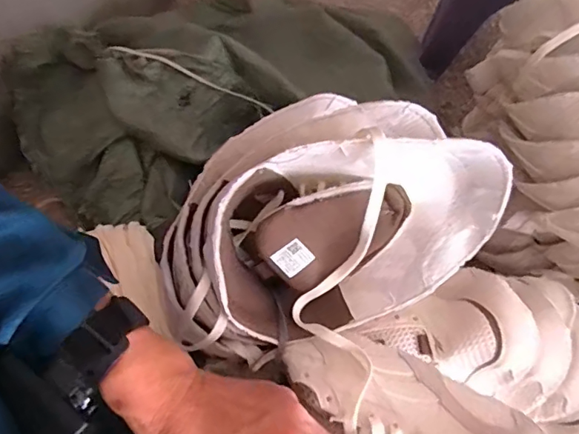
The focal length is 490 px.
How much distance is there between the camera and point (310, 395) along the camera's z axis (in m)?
0.33

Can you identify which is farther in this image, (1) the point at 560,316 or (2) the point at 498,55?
(2) the point at 498,55

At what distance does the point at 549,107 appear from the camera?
0.47 meters

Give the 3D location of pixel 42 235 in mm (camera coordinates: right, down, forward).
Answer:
(-146, 11, 285)

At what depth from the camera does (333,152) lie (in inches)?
12.50

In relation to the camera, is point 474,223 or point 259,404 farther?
point 474,223

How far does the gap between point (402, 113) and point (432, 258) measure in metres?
0.11

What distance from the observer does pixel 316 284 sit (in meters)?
0.39

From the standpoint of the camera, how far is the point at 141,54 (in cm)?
76.6

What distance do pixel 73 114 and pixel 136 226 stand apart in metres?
0.39

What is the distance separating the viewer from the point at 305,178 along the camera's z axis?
1.198 feet

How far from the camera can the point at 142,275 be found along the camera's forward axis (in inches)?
17.07

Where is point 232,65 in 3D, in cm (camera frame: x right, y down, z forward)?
(-8.6, -22.7, 73.9)

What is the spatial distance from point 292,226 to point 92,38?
61.4 centimetres

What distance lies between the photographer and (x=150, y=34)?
2.719 feet

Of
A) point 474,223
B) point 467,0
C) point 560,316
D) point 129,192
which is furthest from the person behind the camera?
point 467,0

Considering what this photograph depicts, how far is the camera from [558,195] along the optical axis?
0.46m

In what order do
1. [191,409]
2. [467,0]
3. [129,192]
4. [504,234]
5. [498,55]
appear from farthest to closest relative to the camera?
1. [467,0]
2. [129,192]
3. [504,234]
4. [498,55]
5. [191,409]

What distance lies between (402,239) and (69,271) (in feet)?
0.76

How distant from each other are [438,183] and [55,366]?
0.899 ft

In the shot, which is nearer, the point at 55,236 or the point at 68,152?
the point at 55,236

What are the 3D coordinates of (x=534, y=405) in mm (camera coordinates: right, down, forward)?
(194, 150, 407)

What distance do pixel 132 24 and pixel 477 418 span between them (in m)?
0.77
